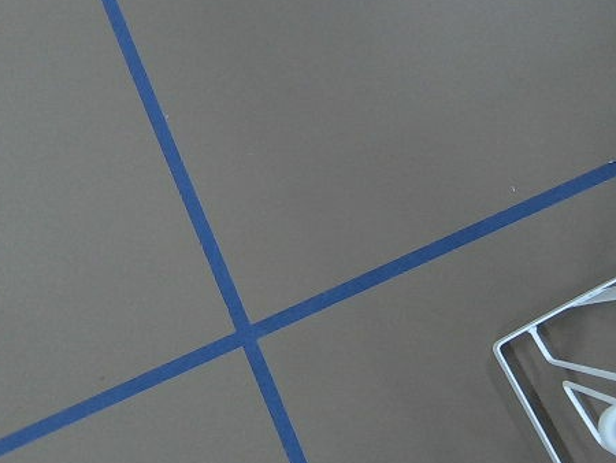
Q: How far does pixel column 107, row 22 lie from the point of view of this shot? Report lengths in cm.
A: ~46.4 centimetres
Q: What distance separates pixel column 344, row 158 from the camera? Report lengths in cm.
A: ~43.3 centimetres
Q: Estimate the distance between the camera and pixel column 500, row 458. Report lengths in cm.
A: ~39.3 centimetres
Q: distance from camera to pixel column 77, row 314? Report lengths in cm.
A: ~43.3 centimetres
Q: How much distance lies between pixel column 77, row 314 and pixel column 500, row 458, point to point? Report lengths in cm.
A: ~29.0 centimetres
Q: Please determine how far apart pixel column 273, row 241 and pixel column 344, row 158 are. Report lengths in cm.
A: ~7.5 centimetres
